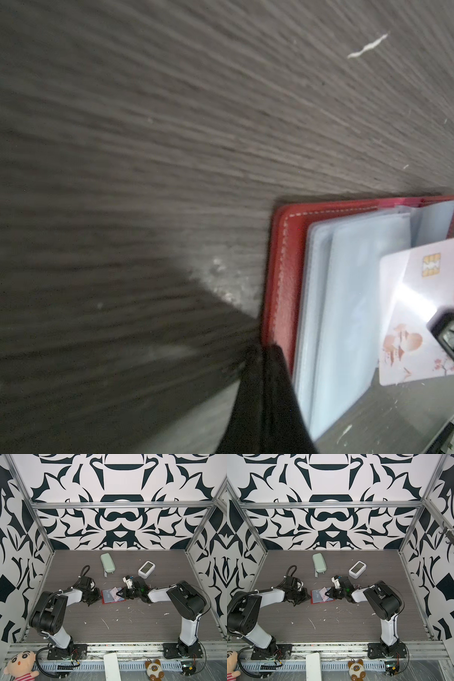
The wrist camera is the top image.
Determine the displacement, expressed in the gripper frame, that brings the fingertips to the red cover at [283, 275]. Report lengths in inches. 0.3 inches right; 1.4 inches up; 0.2 inches forward.
